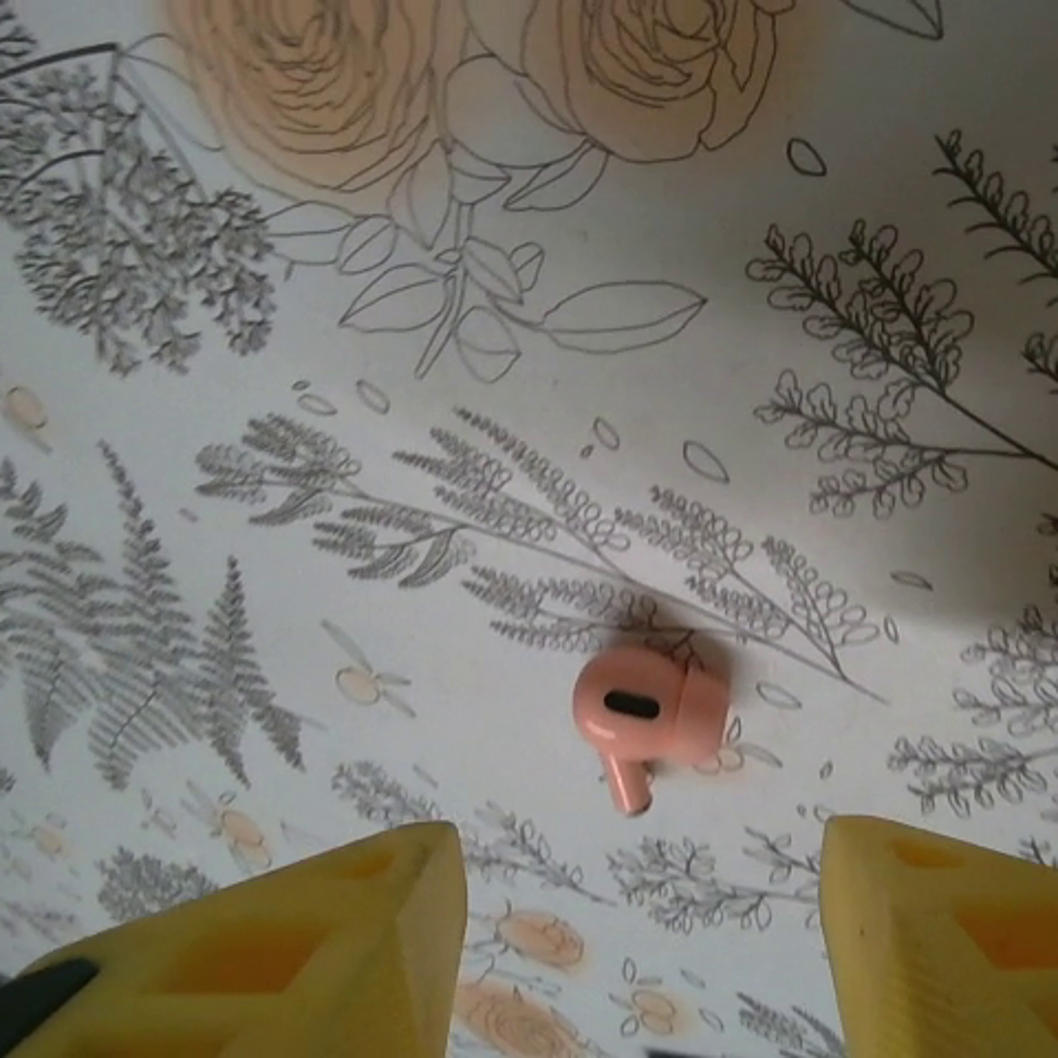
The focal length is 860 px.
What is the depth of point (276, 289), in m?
0.116
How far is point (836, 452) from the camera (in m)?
0.101
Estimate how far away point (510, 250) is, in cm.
10.2
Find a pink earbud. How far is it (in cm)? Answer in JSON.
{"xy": [642, 710], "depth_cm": 11.7}
